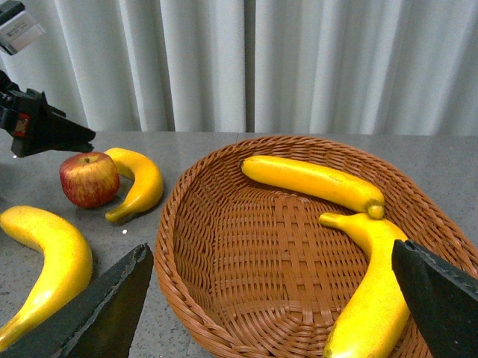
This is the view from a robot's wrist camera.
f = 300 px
[request] camera frame (x right, y down, z forward): where is the small banana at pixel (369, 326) relative to the fingertip point, in centimeters?
[reply] (7.8, 7.2, 9.4)
[request] What would the camera-frame (x right, y down, z forward) coordinates of the apple be, in centimeters, if you shifted the origin to the gripper's fingertips?
[reply] (-19.5, -3.2, 26.6)
